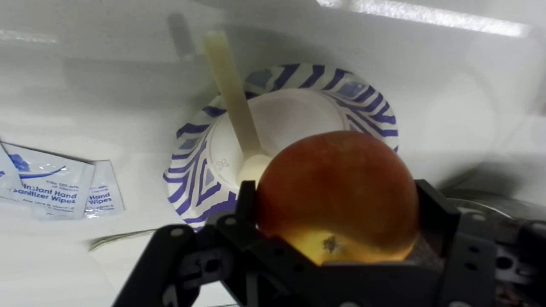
the surface at x=352, y=279 z distance from camera: 8.9cm
the bowl at x=298, y=113 minus the pale spoon at x=234, y=96 depth: 5.8cm
camera range to the apple at x=337, y=183: 12.4cm
the surface at x=376, y=190 distance from viewpoint: 12.4cm
farther target (the surface at x=518, y=39, the surface at x=80, y=292): the surface at x=80, y=292
sensor-to-surface at x=455, y=95 distance: 22.8cm
